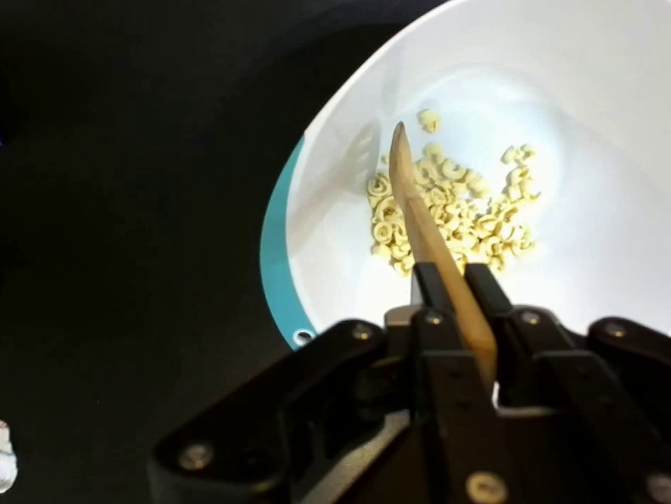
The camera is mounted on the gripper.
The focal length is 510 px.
Question: Does the spot at pixel (49,42) or the spot at pixel (387,476) sit farther from the camera?
Answer: The spot at pixel (49,42).

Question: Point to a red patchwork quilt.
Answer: I can't answer that: there isn't a red patchwork quilt in the photo.

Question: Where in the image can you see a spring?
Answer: I can't spot any spring.

Question: The wooden spoon located at (429,234) — depth?
Answer: Approx. 18.8 centimetres.

Question: How far is the spot at pixel (487,229) from me, looking through this camera?
Answer: Approx. 44.0 centimetres.

